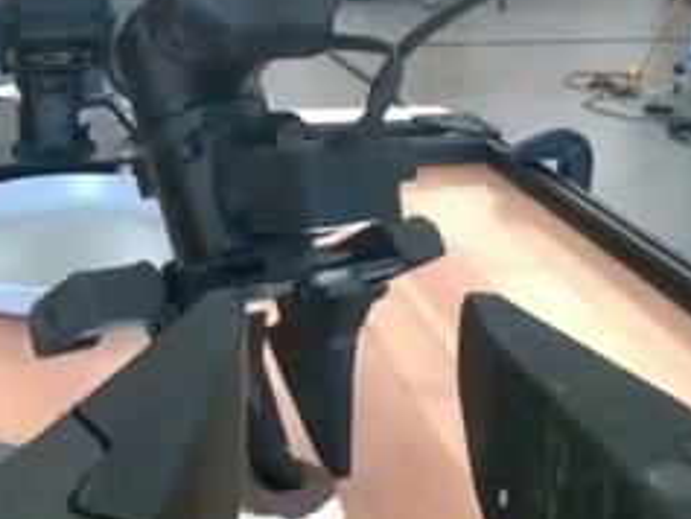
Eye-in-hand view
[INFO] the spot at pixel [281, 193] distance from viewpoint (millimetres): 350
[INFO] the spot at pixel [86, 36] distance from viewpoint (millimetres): 667
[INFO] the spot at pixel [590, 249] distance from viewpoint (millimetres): 654
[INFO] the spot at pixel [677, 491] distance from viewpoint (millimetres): 67
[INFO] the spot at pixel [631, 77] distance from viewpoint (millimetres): 4324
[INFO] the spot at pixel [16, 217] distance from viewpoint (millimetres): 632
